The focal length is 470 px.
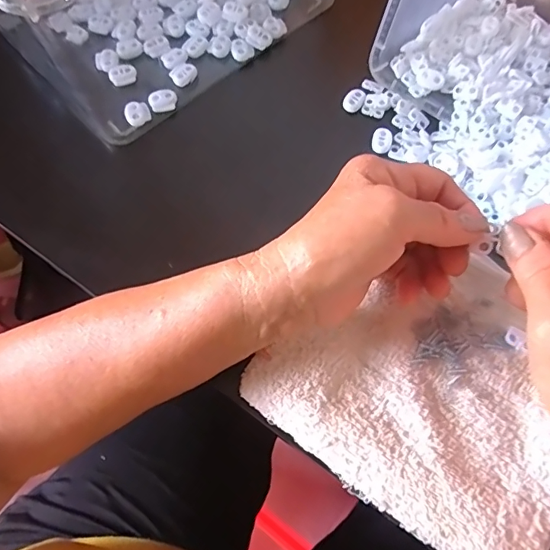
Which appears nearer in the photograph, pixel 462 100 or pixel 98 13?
pixel 462 100

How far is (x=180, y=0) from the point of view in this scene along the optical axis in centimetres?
42.4

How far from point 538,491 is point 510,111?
0.272m

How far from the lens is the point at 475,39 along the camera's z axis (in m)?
0.398

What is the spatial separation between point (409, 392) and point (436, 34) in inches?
11.87

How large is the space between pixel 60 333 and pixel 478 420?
0.249 meters

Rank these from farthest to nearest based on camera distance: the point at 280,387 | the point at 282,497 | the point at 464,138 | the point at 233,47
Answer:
1. the point at 282,497
2. the point at 233,47
3. the point at 464,138
4. the point at 280,387

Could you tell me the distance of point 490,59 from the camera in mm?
388

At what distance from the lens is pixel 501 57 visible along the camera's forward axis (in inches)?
15.35

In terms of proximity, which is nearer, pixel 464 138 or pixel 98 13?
pixel 464 138

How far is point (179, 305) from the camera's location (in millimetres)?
249

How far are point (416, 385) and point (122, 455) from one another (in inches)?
11.70

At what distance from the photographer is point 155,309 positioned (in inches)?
10.01

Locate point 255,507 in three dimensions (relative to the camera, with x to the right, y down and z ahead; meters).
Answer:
(-0.020, 0.244, 0.492)

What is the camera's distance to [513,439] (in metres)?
0.278

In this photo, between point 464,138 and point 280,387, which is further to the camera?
point 464,138

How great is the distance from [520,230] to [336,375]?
5.14 inches

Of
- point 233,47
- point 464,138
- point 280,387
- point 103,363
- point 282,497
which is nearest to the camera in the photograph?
point 103,363

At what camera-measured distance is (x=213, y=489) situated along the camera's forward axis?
43.5 cm

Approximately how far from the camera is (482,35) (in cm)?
39.8

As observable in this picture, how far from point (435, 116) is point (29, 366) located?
345mm

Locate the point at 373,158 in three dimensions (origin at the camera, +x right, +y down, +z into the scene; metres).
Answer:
(0.054, -0.063, 0.255)

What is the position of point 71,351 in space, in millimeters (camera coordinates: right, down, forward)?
(-112, 42, 257)
